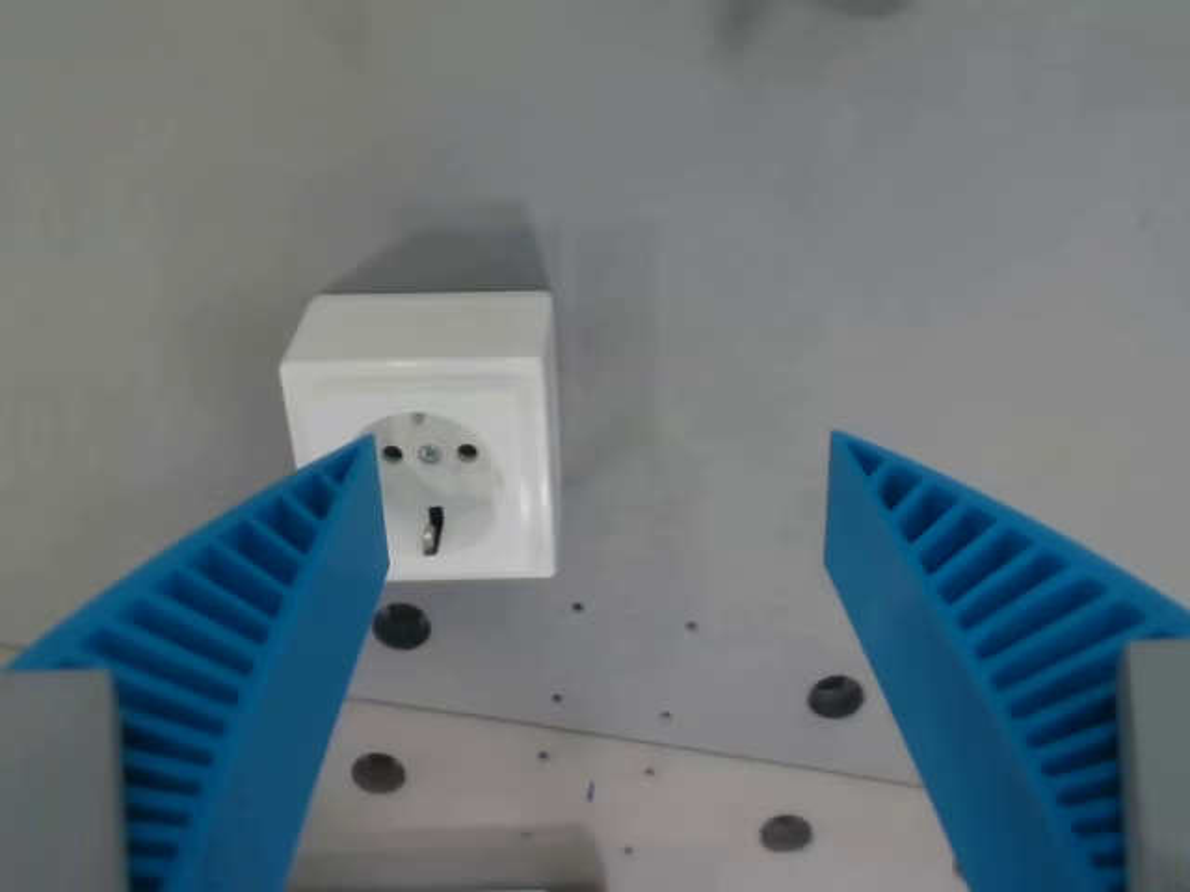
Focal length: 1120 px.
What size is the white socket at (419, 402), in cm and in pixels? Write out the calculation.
True span ~ 7.3 cm
Endpoints: (417, 296), (423, 578)
Span in the image = sqrt((423 - 417)**2 + (578 - 296)**2) = 282 px
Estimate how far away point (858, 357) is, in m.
0.310
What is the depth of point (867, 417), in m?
0.318
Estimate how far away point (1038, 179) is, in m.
0.288
